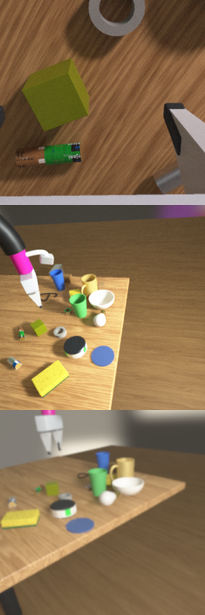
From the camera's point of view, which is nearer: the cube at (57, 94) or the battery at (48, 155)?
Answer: the cube
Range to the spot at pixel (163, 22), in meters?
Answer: around 0.307 meters
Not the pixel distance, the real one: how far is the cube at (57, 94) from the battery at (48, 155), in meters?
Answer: around 0.087 meters
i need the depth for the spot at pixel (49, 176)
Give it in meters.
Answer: around 0.379 meters
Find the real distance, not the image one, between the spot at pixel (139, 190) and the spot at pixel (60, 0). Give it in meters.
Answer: around 0.238 meters
